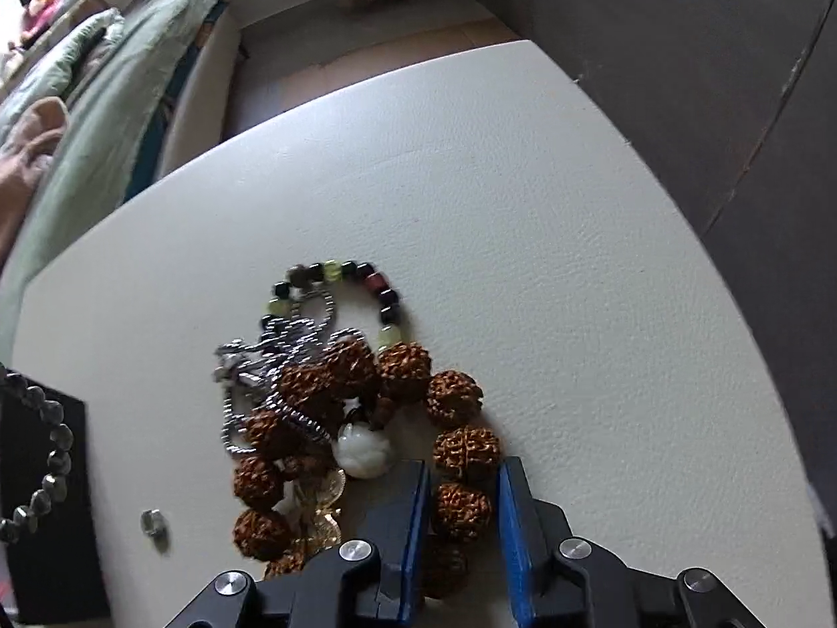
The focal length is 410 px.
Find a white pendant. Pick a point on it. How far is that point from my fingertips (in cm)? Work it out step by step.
Where the fingertips would meet: pixel (462, 481), depth: about 12.9 cm
White pendant: pixel (362, 451), depth: about 12.0 cm
Ahead = object depth - fingertip depth = 12.0 - 12.9 = -0.9 cm
Right of the fingertips: about -3.0 cm
Down from the fingertips: about -1.1 cm
Straight-line distance = sqrt(ahead^2 + right^2 + down^2) = sqrt((-0.9)^2 + (-3.0)^2 + (-1.1)^2) = 3.3 cm
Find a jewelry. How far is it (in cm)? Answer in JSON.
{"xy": [310, 400], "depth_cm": 12.1}
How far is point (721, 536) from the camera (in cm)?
10.6
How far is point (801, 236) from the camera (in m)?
0.360
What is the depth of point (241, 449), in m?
0.138
